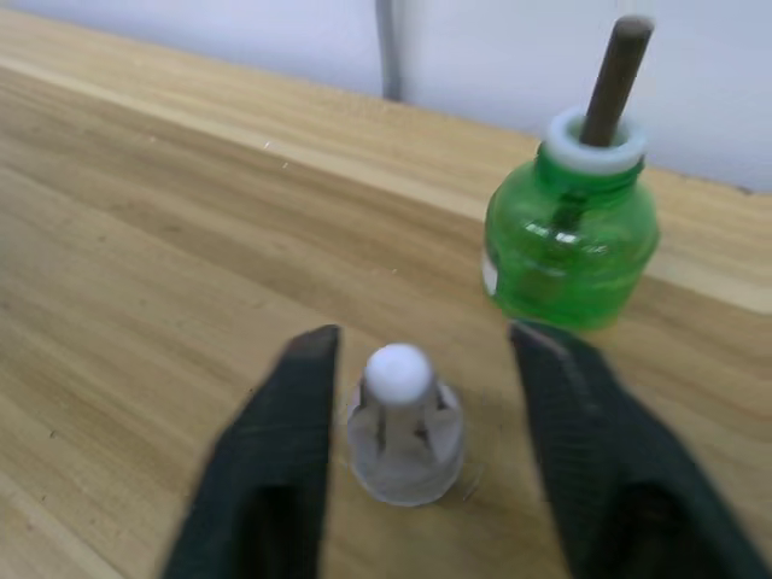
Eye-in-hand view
1. If a scanner read the photo column by column starting from the right, which would it reach first: the small white cap @ [398, 373] or the green liquid bottle @ [572, 234]?
the green liquid bottle
2. If this photo were mirrored by mistake, on which side of the green liquid bottle @ [572, 234] would the small white cap @ [398, 373] appear, right or left?
right
3. Calling sorted(objects, key=lambda o: o.y) on pixel coordinates with y pointing down, which is first, the small white cap @ [398, 373] or the green liquid bottle @ [572, 234]?
the green liquid bottle
